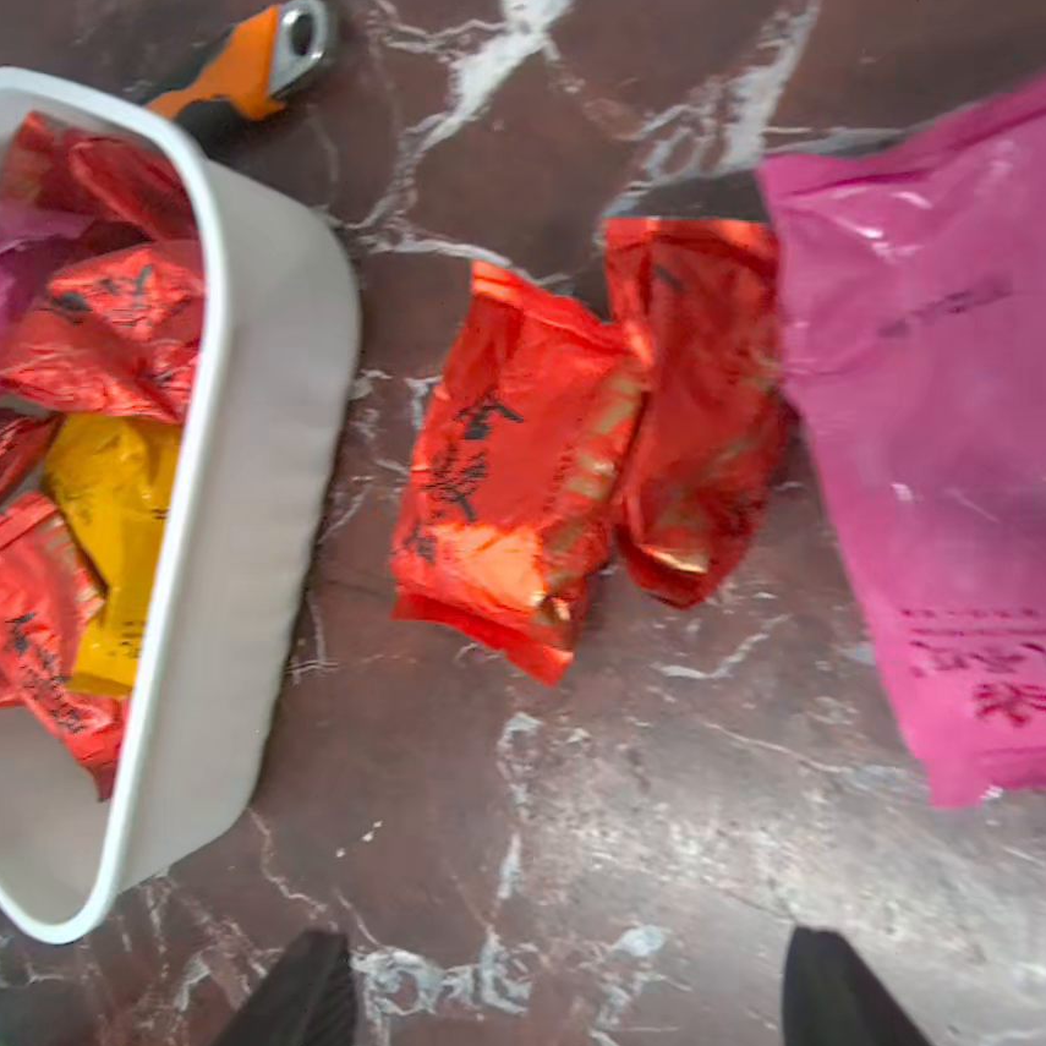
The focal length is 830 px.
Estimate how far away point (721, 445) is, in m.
0.172
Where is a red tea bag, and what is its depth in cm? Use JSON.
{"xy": [693, 277], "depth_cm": 18.4}
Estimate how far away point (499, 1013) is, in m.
0.254
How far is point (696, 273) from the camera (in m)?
0.185
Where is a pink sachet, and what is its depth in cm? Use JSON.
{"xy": [1018, 578], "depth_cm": 14.1}
